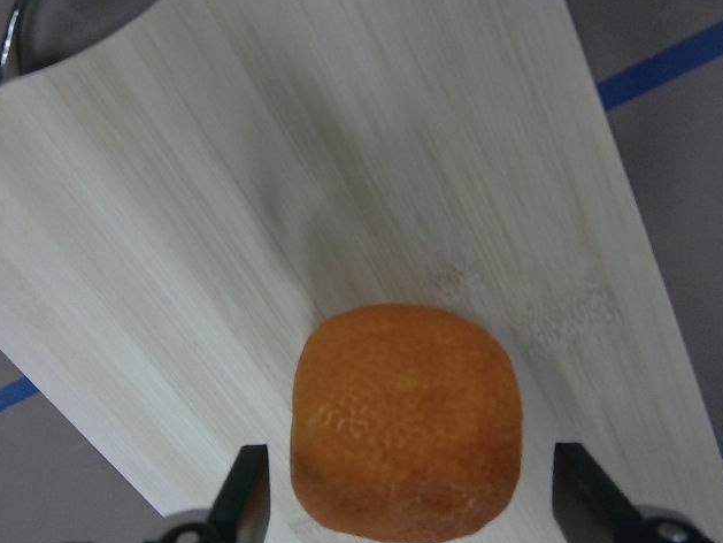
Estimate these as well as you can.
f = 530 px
[request] Quick check: how far is the spot at pixel (436,123) from the spot at pixel (508,18)?
(A) 31 mm
(B) 58 mm
[reply] (A)
[request] Say how much deeper the spot at pixel (566,382) sits than the spot at pixel (78,174).
(A) 25 mm
(B) 42 mm
[reply] (A)
[request] Determine whether the spot at pixel (508,18) is positioned at a distance of less than 56 mm from the camera.
(A) Yes
(B) No
[reply] (B)
[request] Is the separation between the spot at pixel (523,349) and the camera under 300 mm?
(A) No
(B) Yes
[reply] (B)
[request] how far away is the spot at pixel (436,123) from the camera in this shot
(A) 398 mm
(B) 241 mm
(C) 146 mm
[reply] (C)
[request] How far off is the spot at pixel (625,354) from whoever took this picture?
(A) 298 mm
(B) 493 mm
(C) 817 mm
(D) 180 mm
[reply] (D)
[request] The spot at pixel (23,223) is how far from the camera?
(A) 78 mm
(B) 172 mm
[reply] (B)
[request] Compute the norm of the vector from the spot at pixel (566,382) to the spot at pixel (23,223).
(A) 85 mm
(B) 127 mm
(C) 190 mm
[reply] (C)
